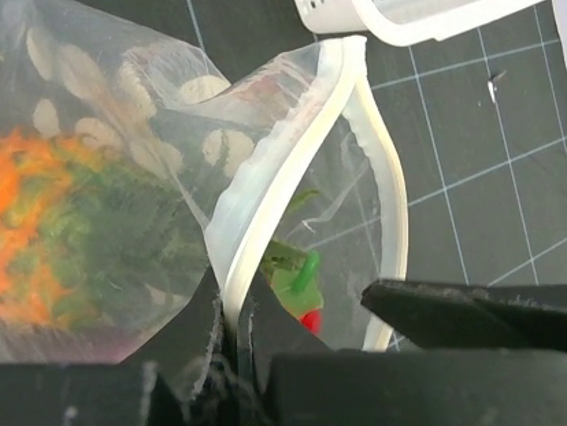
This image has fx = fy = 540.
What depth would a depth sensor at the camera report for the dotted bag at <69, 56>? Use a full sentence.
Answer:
The z-distance from the camera to the dotted bag at <69, 56> is 33.8 cm.
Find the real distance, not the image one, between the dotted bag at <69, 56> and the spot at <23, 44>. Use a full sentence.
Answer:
The direct distance between the dotted bag at <69, 56> and the spot at <23, 44> works out to 2.8 cm.
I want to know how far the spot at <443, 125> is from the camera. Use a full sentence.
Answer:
From the viewpoint of this photo, the spot at <443, 125> is 51.9 cm away.
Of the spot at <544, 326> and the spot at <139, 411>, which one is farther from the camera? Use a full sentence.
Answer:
Checking the spot at <139, 411> against the spot at <544, 326>, the farther from the camera turns out to be the spot at <544, 326>.
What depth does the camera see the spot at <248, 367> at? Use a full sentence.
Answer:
Judging by eye, the spot at <248, 367> is 8.0 cm from the camera.
